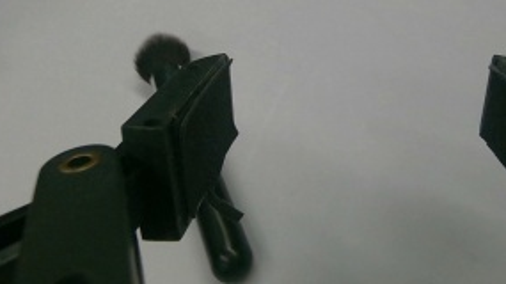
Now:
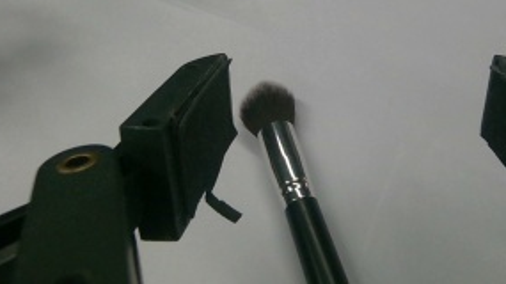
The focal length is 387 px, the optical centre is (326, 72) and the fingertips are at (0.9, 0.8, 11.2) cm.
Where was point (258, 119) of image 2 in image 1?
[149, 67]
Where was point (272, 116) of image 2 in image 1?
[163, 62]
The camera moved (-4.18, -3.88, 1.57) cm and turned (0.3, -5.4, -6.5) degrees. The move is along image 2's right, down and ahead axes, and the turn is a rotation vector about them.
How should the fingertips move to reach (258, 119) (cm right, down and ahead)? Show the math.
Same point in image 1: (149, 67)
Lens distortion: small
With the camera's turn undone = (149, 67) rotated by (-0.3, 5.4, 6.5) degrees = (193, 52)
Shift in y = 52 - 119 = -67 px
Pixels from centre = 52 - 72 = -20 px
Depth = (focal length × move down - pixels from centre × move ahead) / shift = (387 × (-3.88) - (-20) × 1.57) / (-67) = (-1501.56 - (-31.4)) / (-67) = -1470.16 / (-67) = 21.9 cm
Right of the camera = (x - centre x) × depth / focal length = (258 - 326) × 21.9 / 387 = -3.8 cm
Down from the camera = (y - centre y) × depth / focal length = (119 - 72) × 21.9 / 387 = 2.7 cm
From the fingertips = (right, down, depth) - fingertips = (-3.8, 2.7, 21.9) - (0.9, 0.8, 11.2) = (-4.7, 1.9, 10.7) cm
Would the fingertips close on that exact spot? no
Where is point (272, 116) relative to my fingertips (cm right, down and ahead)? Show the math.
Same point in image 1: (163, 62)
Lens distortion: small
With the camera's turn undone = (163, 62) rotated by (-0.3, 5.4, 6.5) degrees = (206, 49)
Shift in y = 49 - 116 = -67 px
Pixels from centre = 49 - 72 = -23 px
Depth = (focal length × move down - pixels from centre × move ahead) / shift = (387 × (-3.88) - (-23) × 1.57) / (-67) = (-1501.56 - (-36.11)) / (-67) = -1465.45 / (-67) = 21.9 cm
Right of the camera = (x - centre x) × depth / focal length = (272 - 326) × 21.9 / 387 = -3.1 cm
Down from the camera = (y - centre y) × depth / focal length = (116 - 72) × 21.9 / 387 = 2.5 cm
From the fingertips = (right, down, depth) - fingertips = (-3.1, 2.5, 21.9) - (0.9, 0.8, 11.2) = (-4.0, 1.7, 10.7) cm
Would the fingertips close on that exact spot? no
